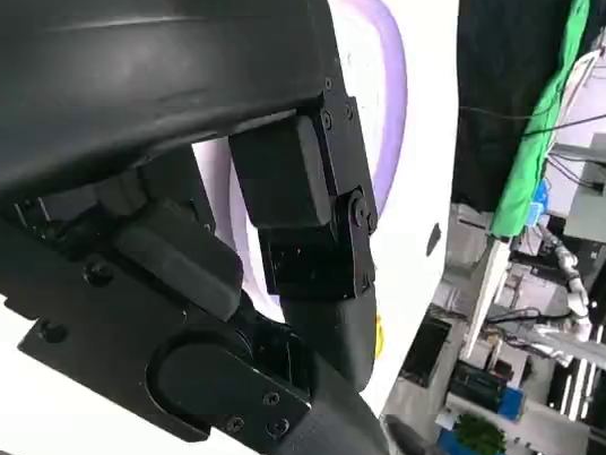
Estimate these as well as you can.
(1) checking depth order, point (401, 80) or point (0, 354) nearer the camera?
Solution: point (0, 354)
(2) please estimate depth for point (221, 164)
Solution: approximately 218 mm
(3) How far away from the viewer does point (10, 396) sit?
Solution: approximately 169 mm
